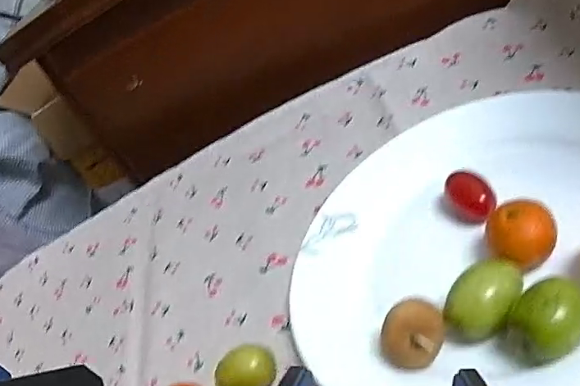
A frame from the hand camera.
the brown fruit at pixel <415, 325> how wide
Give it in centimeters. Roughly 2.6 centimeters
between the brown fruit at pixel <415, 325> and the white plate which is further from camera The white plate
